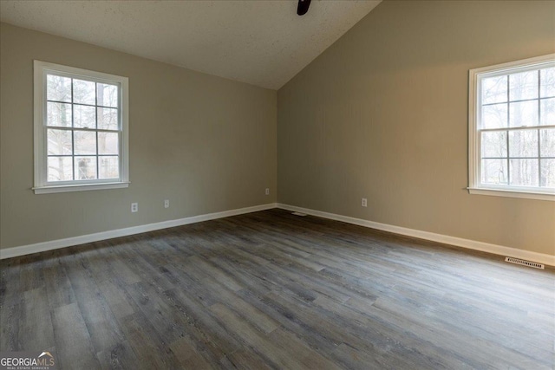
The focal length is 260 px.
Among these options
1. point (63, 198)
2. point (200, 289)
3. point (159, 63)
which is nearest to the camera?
point (200, 289)

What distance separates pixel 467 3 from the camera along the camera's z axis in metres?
3.10

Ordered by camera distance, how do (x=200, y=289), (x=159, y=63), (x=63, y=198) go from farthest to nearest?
(x=159, y=63), (x=63, y=198), (x=200, y=289)

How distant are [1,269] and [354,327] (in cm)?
342

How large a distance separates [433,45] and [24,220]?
5416mm

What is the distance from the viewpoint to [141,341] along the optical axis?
5.32 ft

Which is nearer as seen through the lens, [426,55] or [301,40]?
[426,55]

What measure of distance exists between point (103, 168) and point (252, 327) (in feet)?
10.2

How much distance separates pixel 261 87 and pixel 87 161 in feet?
11.0

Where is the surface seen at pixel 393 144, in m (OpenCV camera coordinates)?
(1.70, -0.60, 3.87)

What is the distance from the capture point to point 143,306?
2.01 m

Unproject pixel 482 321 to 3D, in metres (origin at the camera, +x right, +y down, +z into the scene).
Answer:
(1.42, 0.94, 1.81)

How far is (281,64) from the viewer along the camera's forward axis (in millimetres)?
4789

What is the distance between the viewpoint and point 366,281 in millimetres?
2410

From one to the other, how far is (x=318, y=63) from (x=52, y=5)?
372 cm

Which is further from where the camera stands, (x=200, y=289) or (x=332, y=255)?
(x=332, y=255)

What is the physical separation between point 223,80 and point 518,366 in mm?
4957

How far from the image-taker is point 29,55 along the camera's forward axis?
2977mm

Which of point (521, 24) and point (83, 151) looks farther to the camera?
point (83, 151)

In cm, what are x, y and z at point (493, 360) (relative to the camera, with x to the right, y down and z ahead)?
(120, 98, 146)

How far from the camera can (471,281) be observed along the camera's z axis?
239 centimetres

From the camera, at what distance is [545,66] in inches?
106

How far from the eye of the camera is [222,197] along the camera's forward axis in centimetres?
490
